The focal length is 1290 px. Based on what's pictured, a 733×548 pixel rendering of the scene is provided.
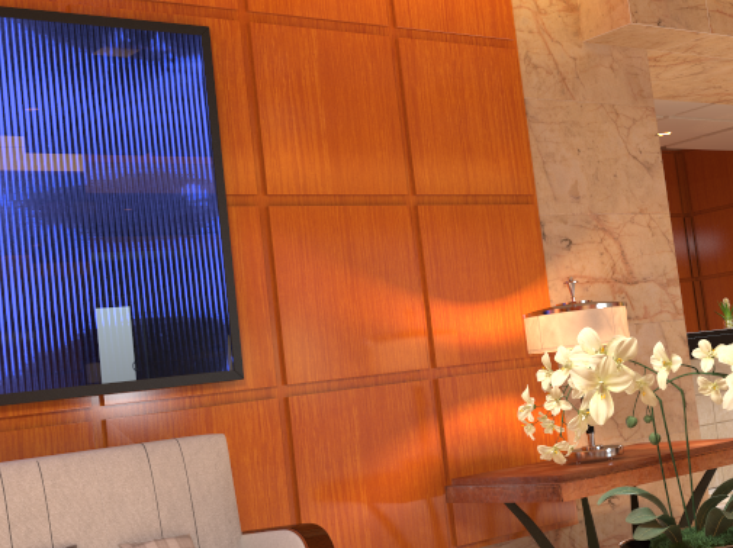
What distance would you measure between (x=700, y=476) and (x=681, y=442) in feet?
3.36

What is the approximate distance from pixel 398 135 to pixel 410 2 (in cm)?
67

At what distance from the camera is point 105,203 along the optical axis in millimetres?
4963

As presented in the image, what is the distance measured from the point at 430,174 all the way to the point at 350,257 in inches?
24.9

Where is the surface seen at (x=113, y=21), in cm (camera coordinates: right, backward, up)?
(-98, -508, 99)

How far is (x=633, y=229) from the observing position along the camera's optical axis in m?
6.84

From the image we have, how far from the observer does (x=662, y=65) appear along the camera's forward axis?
24.8 ft

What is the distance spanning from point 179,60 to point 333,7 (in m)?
0.89

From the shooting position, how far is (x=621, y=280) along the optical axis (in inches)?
265

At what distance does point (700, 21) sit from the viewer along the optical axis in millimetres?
6870

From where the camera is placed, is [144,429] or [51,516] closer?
[51,516]

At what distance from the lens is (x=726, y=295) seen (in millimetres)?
15205

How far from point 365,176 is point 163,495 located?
1787mm

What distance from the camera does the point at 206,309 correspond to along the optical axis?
5.16 metres

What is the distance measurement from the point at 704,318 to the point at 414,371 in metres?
10.5

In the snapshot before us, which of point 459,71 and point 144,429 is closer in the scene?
point 144,429

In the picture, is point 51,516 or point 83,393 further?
point 83,393

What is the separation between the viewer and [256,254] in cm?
538

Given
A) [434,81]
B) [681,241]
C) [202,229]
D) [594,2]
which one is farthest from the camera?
[681,241]

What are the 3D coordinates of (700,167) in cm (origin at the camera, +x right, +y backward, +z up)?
(408, -1543, 130)

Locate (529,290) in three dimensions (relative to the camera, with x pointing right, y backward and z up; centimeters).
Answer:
(80, -626, -8)

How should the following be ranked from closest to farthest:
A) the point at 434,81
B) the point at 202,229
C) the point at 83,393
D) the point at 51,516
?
the point at 51,516
the point at 83,393
the point at 202,229
the point at 434,81

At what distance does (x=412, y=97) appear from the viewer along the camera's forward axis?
599cm
